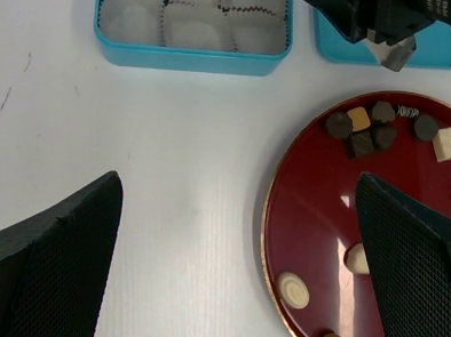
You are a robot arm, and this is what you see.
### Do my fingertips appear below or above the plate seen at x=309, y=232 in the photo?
above

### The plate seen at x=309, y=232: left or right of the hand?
right

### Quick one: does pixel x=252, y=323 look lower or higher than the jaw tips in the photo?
lower

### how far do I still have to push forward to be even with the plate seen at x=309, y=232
0.128 meters

